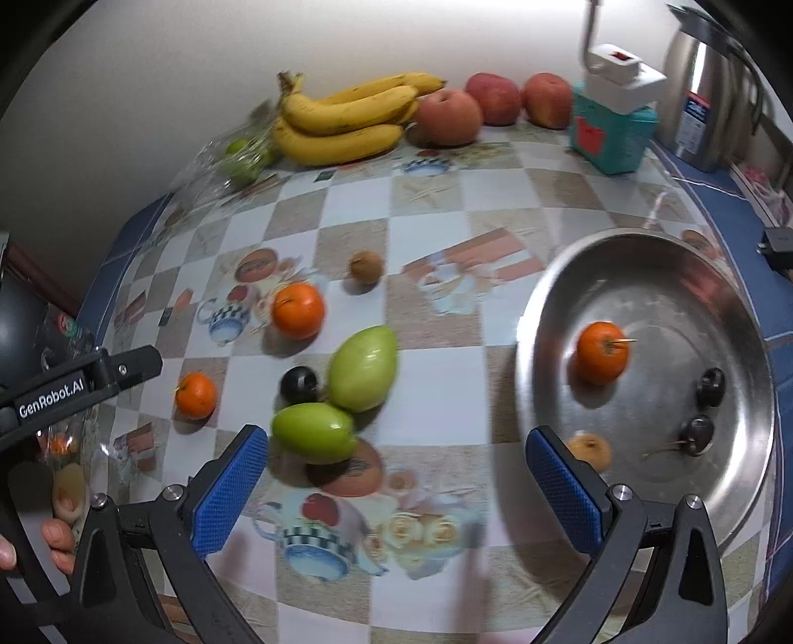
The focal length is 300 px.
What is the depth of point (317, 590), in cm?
14.0
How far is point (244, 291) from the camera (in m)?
0.26
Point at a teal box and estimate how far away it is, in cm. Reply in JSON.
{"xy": [612, 134], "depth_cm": 18.3}
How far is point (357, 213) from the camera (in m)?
0.26
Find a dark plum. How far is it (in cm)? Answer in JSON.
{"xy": [299, 385], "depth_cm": 18.0}
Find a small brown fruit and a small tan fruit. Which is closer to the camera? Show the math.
Small brown fruit: pixel (366, 268), depth ≈ 20.7 cm
Small tan fruit: pixel (590, 450), depth ≈ 12.8 cm
Compare the depths: 12.8 < 20.7
Closer: small tan fruit
